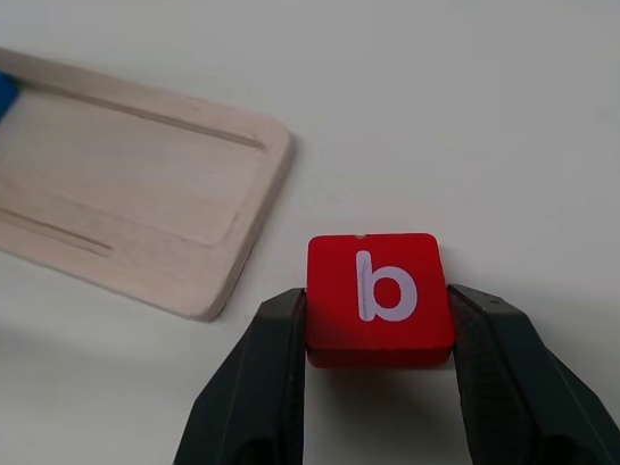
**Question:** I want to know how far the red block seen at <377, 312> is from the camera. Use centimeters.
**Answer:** 9.6

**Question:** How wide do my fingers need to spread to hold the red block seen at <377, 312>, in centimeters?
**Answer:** 3.0

